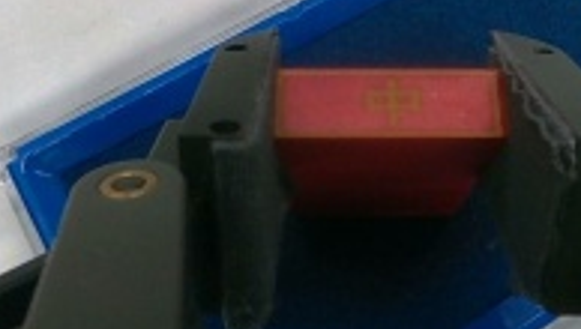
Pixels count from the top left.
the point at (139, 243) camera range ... 7 cm.
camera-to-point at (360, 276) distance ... 12 cm.
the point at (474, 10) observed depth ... 14 cm.
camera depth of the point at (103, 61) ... 16 cm.
